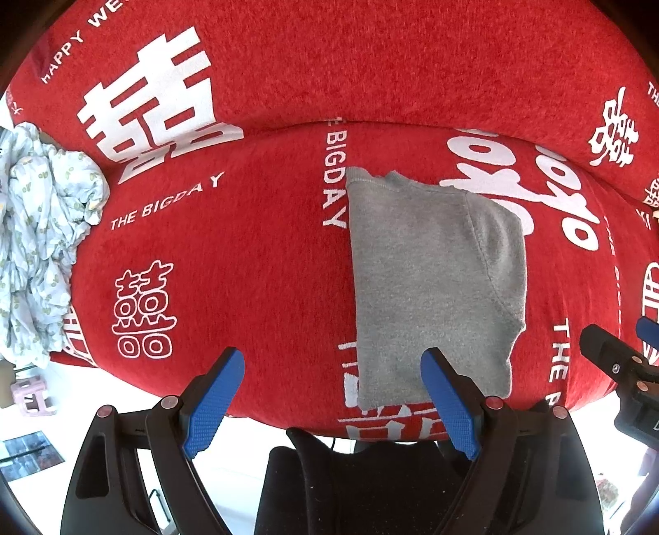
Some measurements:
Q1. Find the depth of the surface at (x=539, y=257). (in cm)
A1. 30

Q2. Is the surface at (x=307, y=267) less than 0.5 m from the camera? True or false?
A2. true

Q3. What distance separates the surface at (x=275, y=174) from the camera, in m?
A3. 0.38

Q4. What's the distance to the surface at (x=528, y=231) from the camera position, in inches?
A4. 12

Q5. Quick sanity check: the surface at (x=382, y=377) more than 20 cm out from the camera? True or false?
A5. true

